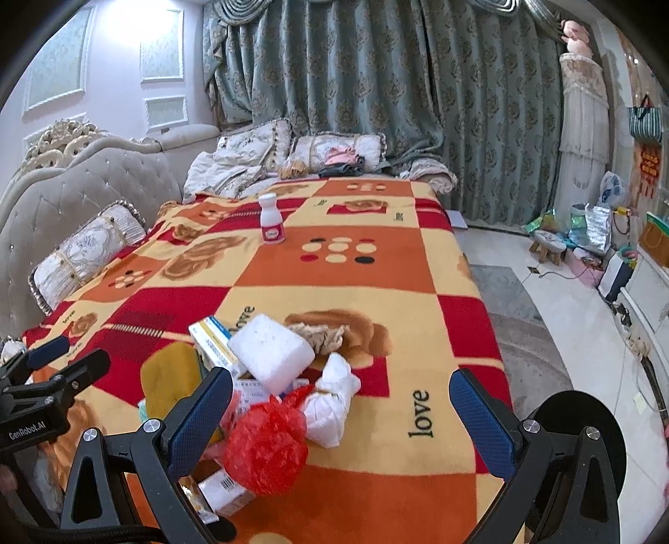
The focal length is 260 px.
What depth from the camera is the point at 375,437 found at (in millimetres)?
213

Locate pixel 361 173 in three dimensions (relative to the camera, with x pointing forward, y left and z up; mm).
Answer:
(1378, -143, 719)

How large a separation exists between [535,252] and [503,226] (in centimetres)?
48.4

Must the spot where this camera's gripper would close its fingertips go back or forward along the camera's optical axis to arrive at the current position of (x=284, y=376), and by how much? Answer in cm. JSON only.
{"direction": "forward", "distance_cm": 8.9}

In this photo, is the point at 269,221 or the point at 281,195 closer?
the point at 269,221

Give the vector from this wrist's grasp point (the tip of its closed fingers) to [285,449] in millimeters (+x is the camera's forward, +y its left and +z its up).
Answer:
(12, 33, -60)

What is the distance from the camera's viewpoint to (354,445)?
0.680 ft

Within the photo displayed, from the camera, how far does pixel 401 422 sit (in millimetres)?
221

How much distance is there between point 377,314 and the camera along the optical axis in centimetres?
34.6

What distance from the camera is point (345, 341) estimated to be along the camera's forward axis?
312mm

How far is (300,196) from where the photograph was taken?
0.840 metres

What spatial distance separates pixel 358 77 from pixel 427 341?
1.922 meters

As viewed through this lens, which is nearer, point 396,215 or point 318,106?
point 396,215

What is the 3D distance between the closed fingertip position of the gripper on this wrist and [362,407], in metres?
0.134

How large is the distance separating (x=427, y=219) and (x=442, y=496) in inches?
24.03

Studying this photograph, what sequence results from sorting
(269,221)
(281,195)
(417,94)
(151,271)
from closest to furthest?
(269,221), (151,271), (281,195), (417,94)

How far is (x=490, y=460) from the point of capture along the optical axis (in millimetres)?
63

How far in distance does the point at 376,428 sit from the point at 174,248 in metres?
0.820

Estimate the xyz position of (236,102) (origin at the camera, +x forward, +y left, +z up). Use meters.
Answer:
(1.618, 0.851, 1.662)

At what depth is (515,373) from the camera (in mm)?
750

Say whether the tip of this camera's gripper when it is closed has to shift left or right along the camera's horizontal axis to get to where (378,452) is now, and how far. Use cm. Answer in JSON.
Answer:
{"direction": "right", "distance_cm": 3.7}

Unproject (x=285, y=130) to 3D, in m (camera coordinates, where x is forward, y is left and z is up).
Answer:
(1.642, 0.386, 1.267)

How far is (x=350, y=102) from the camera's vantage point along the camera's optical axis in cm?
145.6

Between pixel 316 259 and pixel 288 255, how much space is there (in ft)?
0.200

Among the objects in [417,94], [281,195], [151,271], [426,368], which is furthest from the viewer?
[417,94]

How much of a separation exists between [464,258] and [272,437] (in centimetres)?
46.7

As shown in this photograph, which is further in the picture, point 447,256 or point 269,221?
point 269,221
